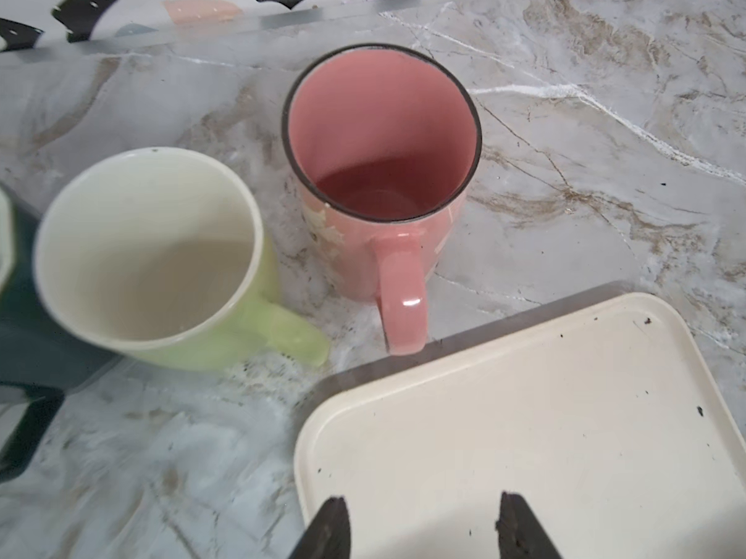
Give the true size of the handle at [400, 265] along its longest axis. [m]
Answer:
About 0.047m.
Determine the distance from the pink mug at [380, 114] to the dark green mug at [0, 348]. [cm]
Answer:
About 18.1cm.
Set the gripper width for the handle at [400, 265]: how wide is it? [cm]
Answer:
About 1.9cm.
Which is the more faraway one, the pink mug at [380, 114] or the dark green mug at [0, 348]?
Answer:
The pink mug.
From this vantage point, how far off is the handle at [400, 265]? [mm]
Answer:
About 168mm.
